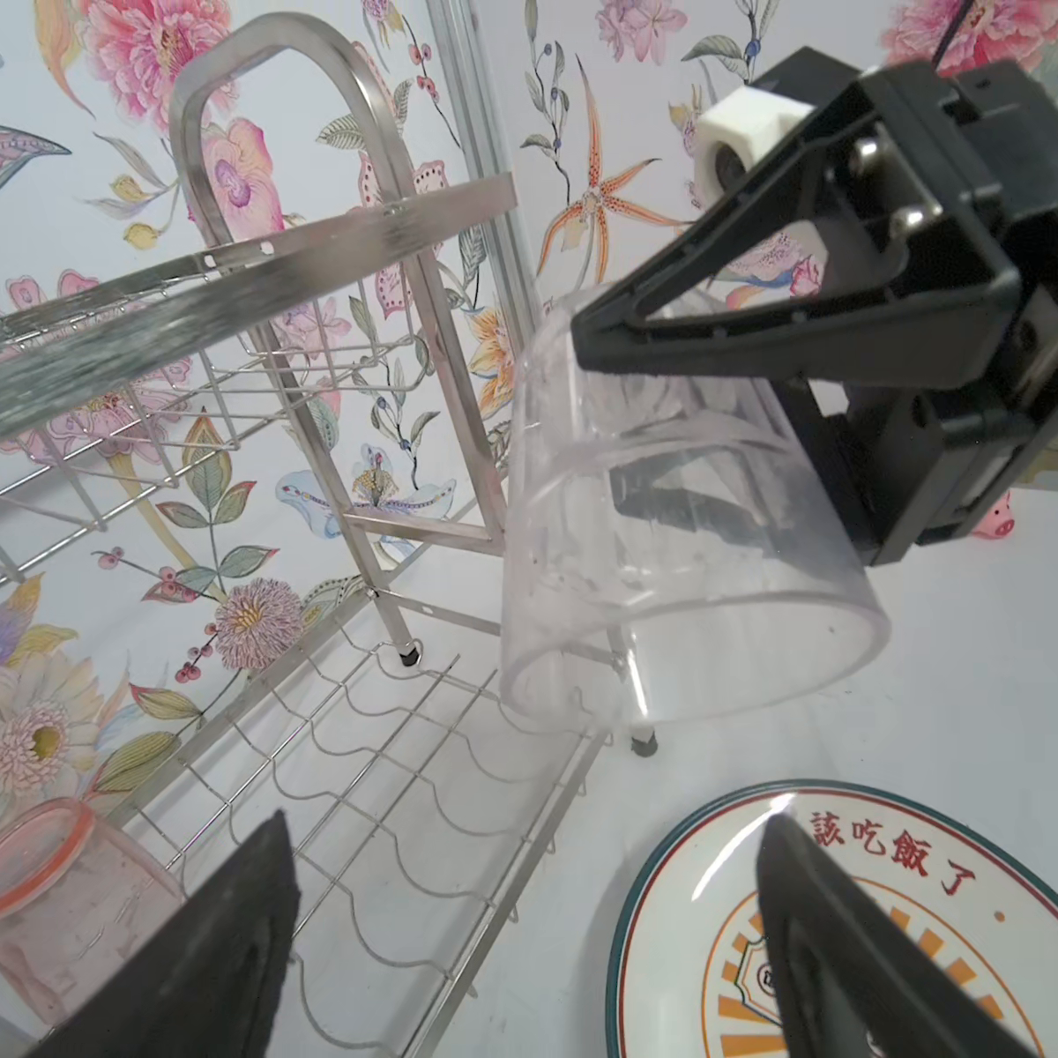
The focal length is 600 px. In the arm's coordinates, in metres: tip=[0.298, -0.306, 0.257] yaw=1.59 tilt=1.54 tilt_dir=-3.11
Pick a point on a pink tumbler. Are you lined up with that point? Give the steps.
Pink tumbler: at (57, 908)
Spot straight below the gripper: below the picture
Error right in the picture ≈ -0.260 m
Error up in the picture ≈ 0.106 m
Picture right, in the arm's axes = (cos(yaw), sin(yaw)) = (cos(1.59), sin(1.59)) = (-0.019, 1.000)
Picture up, in the arm's axes = (-sin(yaw), cos(yaw)) = (-1.000, -0.019)
Move = error right × picture right + error up × picture up = -0.260 × (-0.019, 1.000) + 0.106 × (-1.000, -0.019) = (-0.101, -0.262) m
Target = tip + move = (0.298, -0.306) + (-0.101, -0.262) = (0.197, -0.568) m
Distance to move = √((-0.101)² + (-0.262)²) = 0.281 m
Lined up (within 0.02 m)? 0.281 ≥ 0.02, so no
